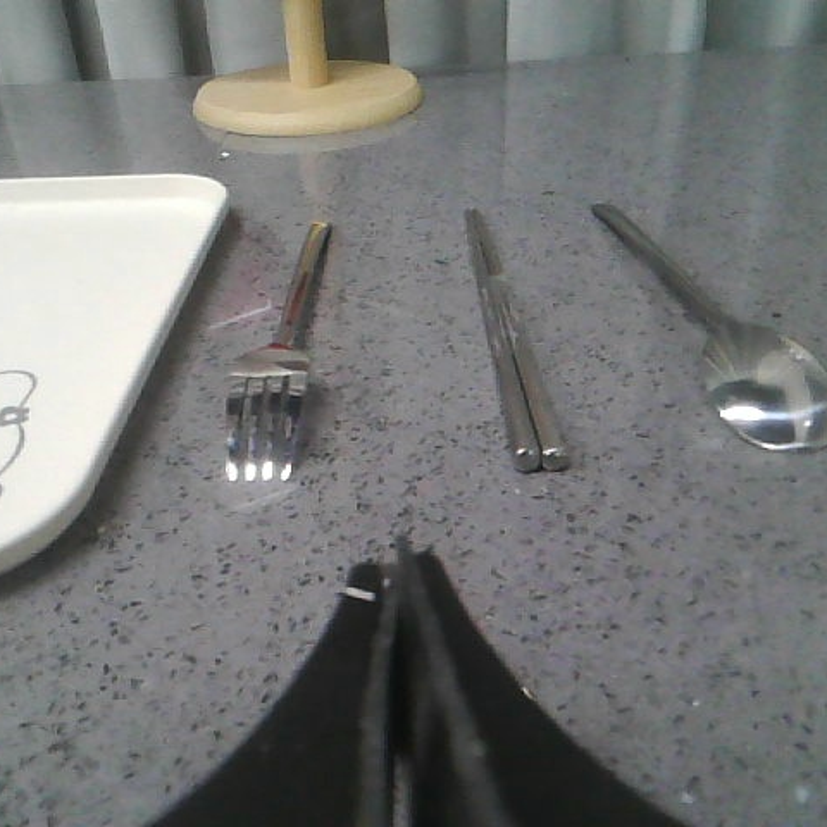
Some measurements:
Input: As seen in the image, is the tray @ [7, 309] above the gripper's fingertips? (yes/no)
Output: Yes
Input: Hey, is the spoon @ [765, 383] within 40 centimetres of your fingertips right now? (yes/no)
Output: Yes
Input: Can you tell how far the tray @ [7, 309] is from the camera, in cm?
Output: 32.4 centimetres
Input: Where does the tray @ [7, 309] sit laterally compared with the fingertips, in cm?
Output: Left by 14.8 centimetres
